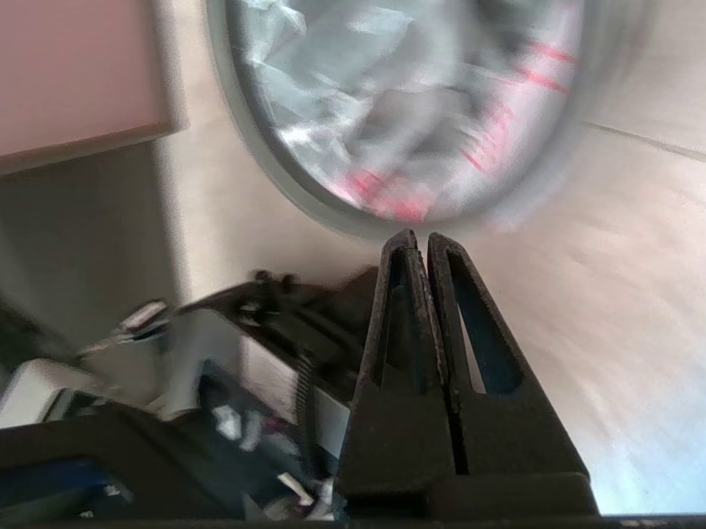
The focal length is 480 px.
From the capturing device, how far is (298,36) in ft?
1.092

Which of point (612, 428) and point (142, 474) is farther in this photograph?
point (612, 428)

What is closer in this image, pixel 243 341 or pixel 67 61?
pixel 243 341

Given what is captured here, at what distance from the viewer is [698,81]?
37.0 cm

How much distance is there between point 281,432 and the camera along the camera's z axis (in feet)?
1.777

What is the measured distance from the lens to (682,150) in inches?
15.63

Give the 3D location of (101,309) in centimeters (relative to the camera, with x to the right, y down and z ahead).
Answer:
(-52.2, 9.4, 102.4)

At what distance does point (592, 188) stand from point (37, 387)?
0.576 meters

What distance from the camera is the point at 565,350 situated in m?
0.557

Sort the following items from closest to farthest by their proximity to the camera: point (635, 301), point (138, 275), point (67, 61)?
point (635, 301), point (67, 61), point (138, 275)

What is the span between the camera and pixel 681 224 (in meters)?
0.422

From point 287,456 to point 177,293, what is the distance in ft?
2.338

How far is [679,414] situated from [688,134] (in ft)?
1.019

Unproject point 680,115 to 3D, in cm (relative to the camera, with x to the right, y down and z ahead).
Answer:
(28.3, -12.9, 38.8)

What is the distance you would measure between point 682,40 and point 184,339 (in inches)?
23.99

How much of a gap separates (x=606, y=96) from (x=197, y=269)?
859 mm

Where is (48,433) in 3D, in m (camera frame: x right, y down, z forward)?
(-0.245, 0.136, 0.399)

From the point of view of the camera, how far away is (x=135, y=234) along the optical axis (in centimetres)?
100.9

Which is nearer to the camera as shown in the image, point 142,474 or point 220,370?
point 142,474

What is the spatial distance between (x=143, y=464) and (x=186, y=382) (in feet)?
0.869

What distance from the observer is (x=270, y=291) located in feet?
1.878

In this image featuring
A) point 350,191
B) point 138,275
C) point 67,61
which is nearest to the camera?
point 350,191

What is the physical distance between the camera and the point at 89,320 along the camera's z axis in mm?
1015
